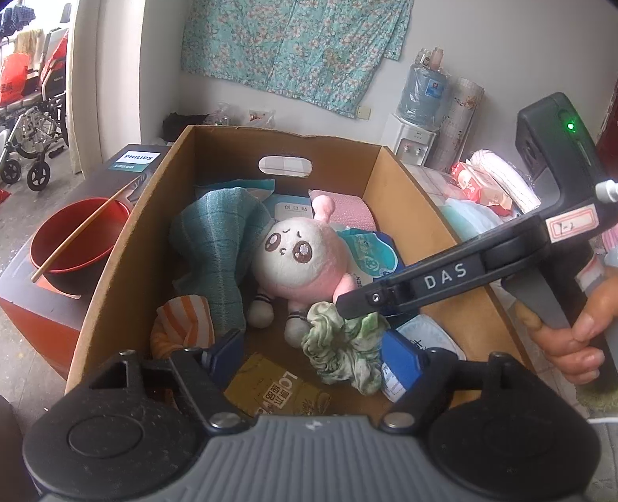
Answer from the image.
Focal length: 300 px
[request] Give me the difference in range between the spot at <329, 258> and the spot at <112, 372>, the first being farther. [millimeters]
[reply] 196 mm
[request] What's the distance to the spot at <414, 134> from the camera position? [millimeters]
[reply] 1638 mm
[request] Please tell me whether the spot at <107, 310> or the spot at <302, 343> is farther from the camera.
[reply] the spot at <302, 343>
[request] The spot at <305, 81> is how far from the spot at <329, 258>? [millimeters]
[reply] 1727 mm
